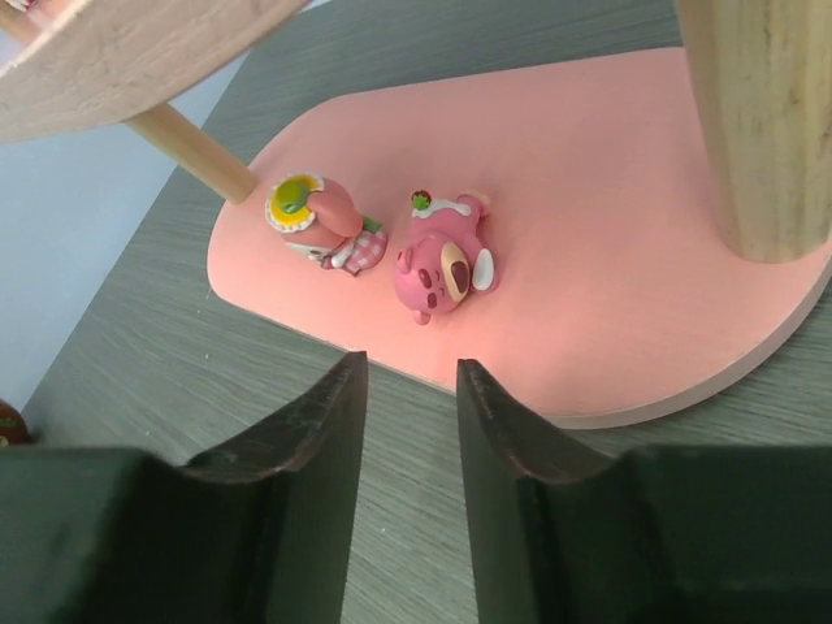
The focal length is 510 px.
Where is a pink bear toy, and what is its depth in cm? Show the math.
Location: (446, 263)
Edges: (445, 199), (445, 312)
Apparent size = 312 − 199 = 113 px
Real size ≈ 4.9 cm
Depth = focal length × real size ÷ apparent size = 510 × 4.9 ÷ 113 = 22.1 cm
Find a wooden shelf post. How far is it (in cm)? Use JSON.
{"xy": [758, 52], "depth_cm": 10.5}
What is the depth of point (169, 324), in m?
0.435
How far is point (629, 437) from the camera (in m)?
0.186
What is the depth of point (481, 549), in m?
0.102
